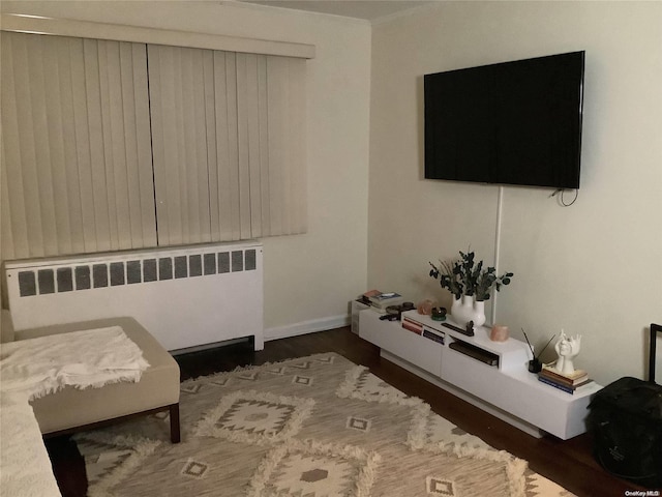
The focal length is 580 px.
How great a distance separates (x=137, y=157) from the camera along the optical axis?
3.68m

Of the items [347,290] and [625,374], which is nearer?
[625,374]

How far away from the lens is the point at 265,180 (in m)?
4.15

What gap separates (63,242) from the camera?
139 inches

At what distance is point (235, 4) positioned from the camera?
392cm

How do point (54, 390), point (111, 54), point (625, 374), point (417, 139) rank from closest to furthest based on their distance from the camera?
point (54, 390)
point (625, 374)
point (111, 54)
point (417, 139)

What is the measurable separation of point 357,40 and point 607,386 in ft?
9.99

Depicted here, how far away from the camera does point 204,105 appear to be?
3.85 m

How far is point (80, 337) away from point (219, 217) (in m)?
1.31

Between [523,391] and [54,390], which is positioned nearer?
[54,390]

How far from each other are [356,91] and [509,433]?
2.76 meters

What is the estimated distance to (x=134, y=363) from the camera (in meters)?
2.69

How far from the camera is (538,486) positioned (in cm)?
255

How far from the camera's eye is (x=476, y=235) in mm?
3775

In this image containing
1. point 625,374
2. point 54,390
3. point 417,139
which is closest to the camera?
point 54,390

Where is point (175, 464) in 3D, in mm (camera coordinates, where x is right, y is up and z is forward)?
(-722, -1000, 2693)

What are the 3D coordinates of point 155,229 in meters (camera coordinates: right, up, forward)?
(-1.15, 0.13, 3.80)

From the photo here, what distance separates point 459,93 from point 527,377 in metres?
1.75

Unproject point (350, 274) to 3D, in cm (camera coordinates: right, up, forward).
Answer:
(16, -22, 477)

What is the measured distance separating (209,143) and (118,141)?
1.91 ft

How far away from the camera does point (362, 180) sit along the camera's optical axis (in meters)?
4.69

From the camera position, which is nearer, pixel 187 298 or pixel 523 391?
pixel 523 391

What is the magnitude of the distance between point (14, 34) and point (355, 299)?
300cm
